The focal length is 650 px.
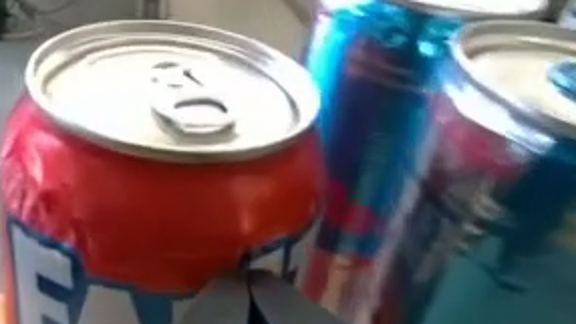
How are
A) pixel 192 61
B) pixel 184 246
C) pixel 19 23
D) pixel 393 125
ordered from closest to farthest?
1. pixel 184 246
2. pixel 192 61
3. pixel 393 125
4. pixel 19 23

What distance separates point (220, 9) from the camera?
329.3cm

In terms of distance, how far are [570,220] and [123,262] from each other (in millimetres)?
73

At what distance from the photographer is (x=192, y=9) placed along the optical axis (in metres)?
3.225

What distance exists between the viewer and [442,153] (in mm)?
125

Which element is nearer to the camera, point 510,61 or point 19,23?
point 510,61

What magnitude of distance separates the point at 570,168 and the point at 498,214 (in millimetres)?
14

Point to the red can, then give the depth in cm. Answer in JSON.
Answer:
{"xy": [152, 222], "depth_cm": 10.2}

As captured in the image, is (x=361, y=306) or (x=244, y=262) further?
(x=361, y=306)

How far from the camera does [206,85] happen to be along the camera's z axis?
0.400ft

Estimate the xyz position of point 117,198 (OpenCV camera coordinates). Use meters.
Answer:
(-0.027, 0.006, 0.101)

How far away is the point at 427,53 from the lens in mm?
147

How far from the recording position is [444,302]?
13.0cm

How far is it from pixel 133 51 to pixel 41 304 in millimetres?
52

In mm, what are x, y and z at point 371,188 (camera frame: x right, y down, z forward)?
(19, 7, 164)

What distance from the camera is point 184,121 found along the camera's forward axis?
10.7 cm

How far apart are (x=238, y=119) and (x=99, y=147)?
0.025 meters

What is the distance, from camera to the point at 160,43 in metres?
0.134
